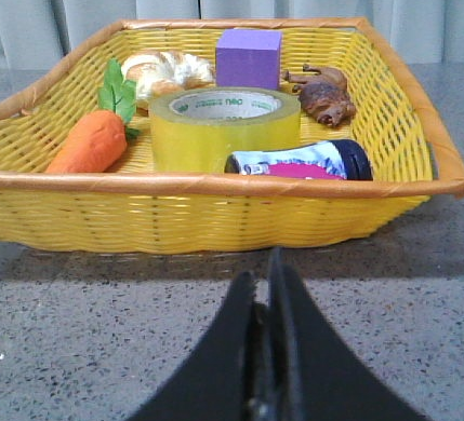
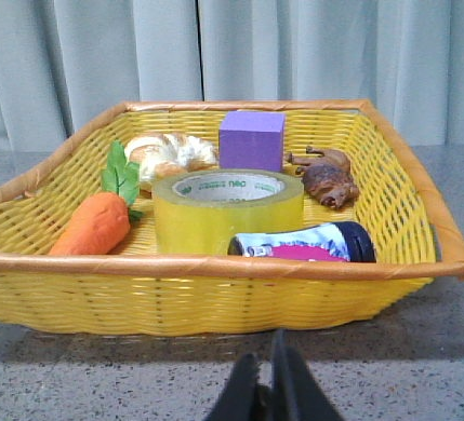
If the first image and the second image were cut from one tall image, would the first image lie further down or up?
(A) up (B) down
(B)
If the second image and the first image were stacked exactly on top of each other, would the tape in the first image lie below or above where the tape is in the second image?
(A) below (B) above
(B)
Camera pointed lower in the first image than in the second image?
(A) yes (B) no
(A)
